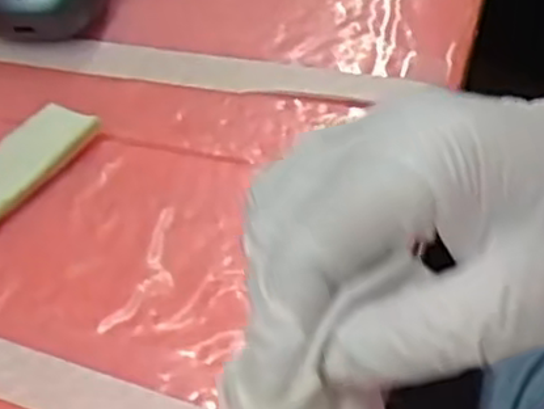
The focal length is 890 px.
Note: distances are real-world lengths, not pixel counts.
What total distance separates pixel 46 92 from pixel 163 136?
0.057 m

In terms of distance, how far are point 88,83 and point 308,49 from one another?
9.3cm

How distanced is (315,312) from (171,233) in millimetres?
131

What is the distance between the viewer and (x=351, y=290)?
0.210 m

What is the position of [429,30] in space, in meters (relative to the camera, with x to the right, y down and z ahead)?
(0.066, -0.073, 0.377)

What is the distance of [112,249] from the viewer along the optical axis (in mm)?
320

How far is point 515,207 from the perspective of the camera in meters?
0.199

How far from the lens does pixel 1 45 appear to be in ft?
1.253

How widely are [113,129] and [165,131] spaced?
2.1cm

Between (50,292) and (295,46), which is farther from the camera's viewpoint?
(295,46)

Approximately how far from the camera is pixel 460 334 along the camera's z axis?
0.197 m

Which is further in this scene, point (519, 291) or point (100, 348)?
point (100, 348)

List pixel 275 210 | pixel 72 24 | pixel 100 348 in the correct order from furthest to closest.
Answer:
1. pixel 72 24
2. pixel 100 348
3. pixel 275 210

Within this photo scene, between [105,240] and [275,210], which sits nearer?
[275,210]

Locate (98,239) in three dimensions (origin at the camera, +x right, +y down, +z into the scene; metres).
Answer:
(-0.063, 0.013, 0.324)

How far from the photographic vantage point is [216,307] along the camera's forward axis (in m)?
0.304

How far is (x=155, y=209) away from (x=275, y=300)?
5.41 inches

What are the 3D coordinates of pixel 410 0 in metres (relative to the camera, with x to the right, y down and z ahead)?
(0.061, -0.089, 0.389)

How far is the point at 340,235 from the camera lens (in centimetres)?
19.8

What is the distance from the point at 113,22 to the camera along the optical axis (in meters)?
0.393

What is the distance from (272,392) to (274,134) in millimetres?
162

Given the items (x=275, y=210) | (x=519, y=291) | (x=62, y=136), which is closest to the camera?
(x=519, y=291)

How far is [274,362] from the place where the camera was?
202 millimetres
